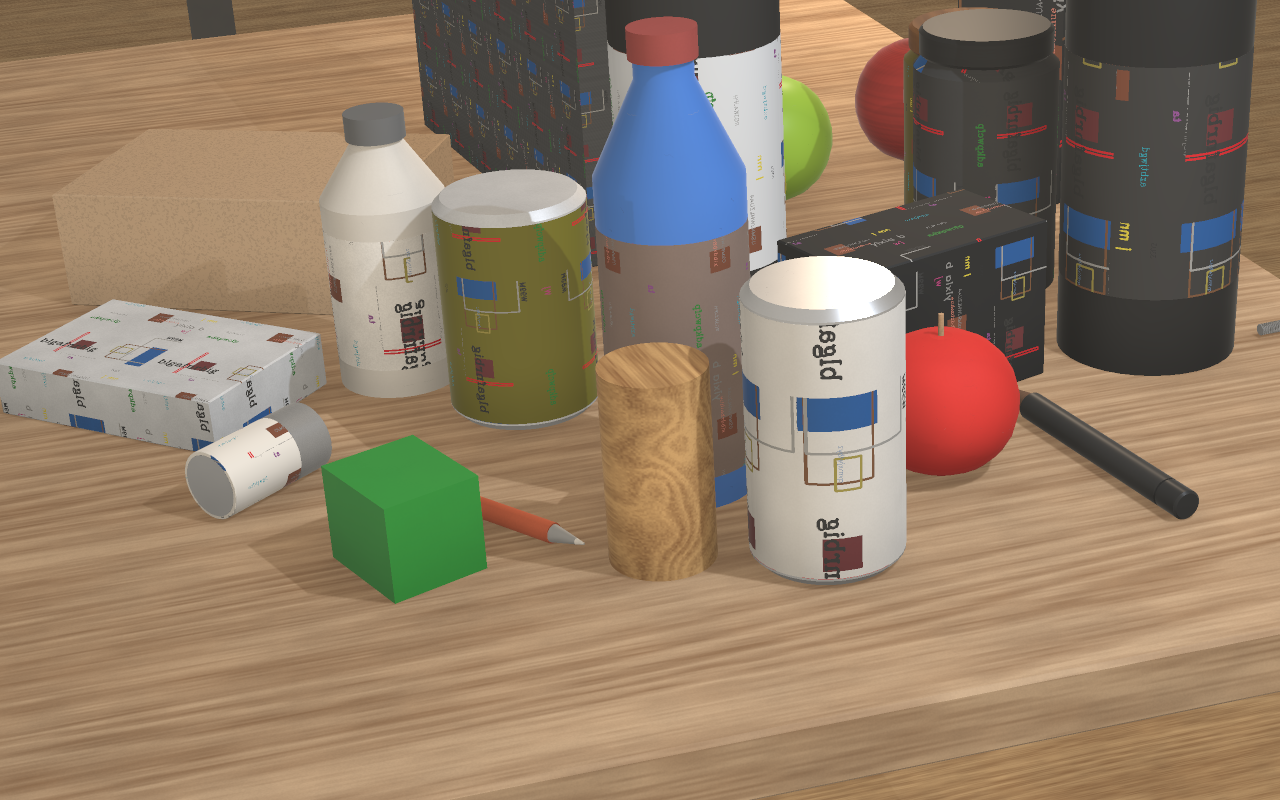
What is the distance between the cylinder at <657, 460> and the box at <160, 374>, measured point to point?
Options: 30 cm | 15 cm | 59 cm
30 cm
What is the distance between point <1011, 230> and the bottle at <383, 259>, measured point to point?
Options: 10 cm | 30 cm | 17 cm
30 cm
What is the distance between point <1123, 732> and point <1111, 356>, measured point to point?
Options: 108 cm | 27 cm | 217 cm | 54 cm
108 cm
